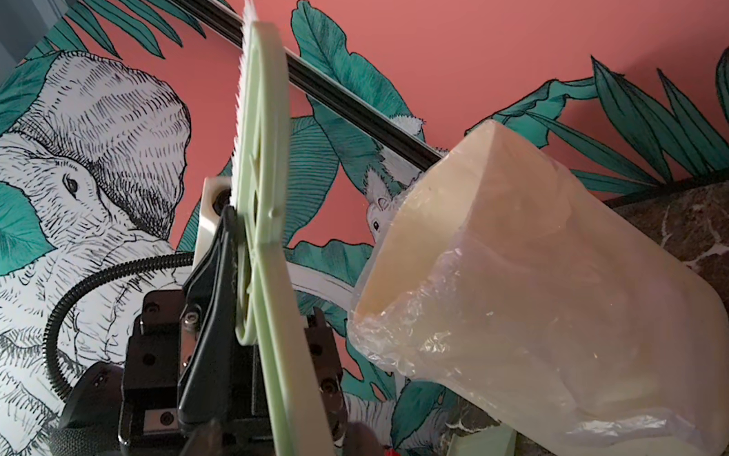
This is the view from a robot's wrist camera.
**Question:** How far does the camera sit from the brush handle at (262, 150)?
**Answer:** 12.3cm

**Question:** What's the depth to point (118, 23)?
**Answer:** 78.4cm

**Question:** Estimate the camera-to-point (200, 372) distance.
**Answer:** 18.0cm

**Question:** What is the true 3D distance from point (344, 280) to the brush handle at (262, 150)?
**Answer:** 74.4cm

